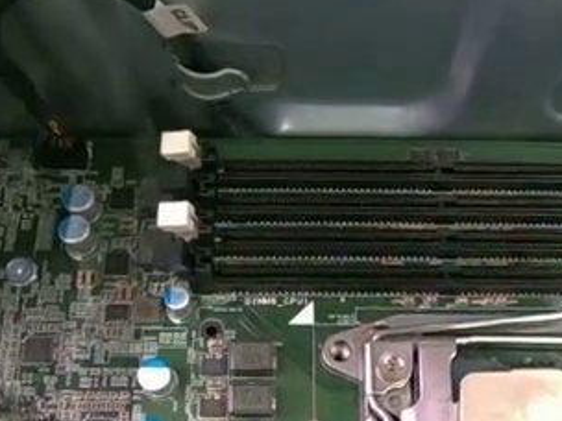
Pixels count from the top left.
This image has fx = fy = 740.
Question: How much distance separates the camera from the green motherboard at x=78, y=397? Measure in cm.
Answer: 17.6 centimeters

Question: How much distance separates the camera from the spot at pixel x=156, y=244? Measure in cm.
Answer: 17.8 centimeters

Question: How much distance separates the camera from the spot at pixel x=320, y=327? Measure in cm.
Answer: 18.3 centimeters

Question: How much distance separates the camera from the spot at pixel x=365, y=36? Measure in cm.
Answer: 17.9 centimeters

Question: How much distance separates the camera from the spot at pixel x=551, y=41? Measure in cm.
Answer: 17.7 centimeters

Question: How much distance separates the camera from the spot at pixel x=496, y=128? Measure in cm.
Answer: 20.6 centimeters

